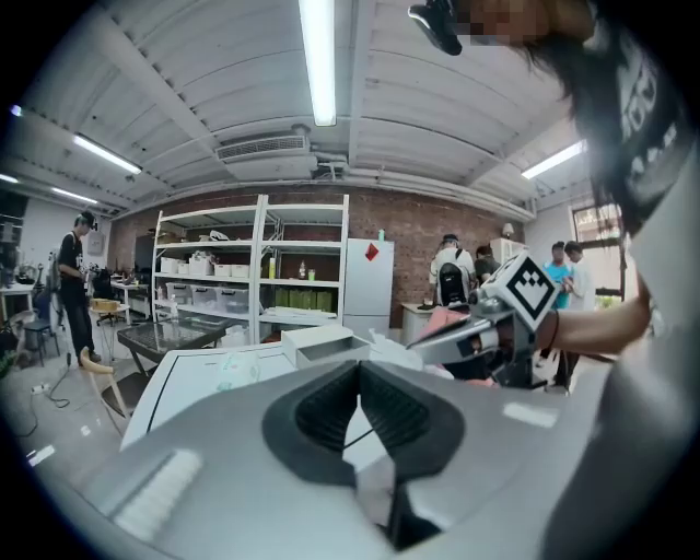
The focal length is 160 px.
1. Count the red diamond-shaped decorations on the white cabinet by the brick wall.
There is one red diamond-shaped decoration.
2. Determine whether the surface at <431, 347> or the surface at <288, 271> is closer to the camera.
Looks like the surface at <431, 347>.
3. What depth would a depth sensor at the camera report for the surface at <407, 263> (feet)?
Estimated at 8.2 feet.
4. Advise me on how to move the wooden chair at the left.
Lift it by its frame, keeping it upright.
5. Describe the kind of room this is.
It is a workshop-like room with a brick wall, metal shelving and bright strip lights.
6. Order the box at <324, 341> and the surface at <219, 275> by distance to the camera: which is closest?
The box at <324, 341> is nearer the lens.
